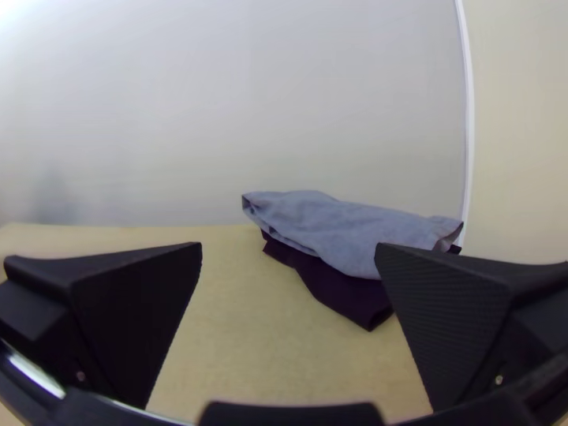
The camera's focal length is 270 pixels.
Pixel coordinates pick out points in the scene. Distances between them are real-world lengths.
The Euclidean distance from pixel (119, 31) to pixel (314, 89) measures 552 mm.
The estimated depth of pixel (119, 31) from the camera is 495 mm.
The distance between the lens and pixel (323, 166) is 632 mm.
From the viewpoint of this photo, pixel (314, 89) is 575 mm away.
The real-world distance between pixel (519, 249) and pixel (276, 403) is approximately 673 mm.
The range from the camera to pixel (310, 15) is 514 mm.
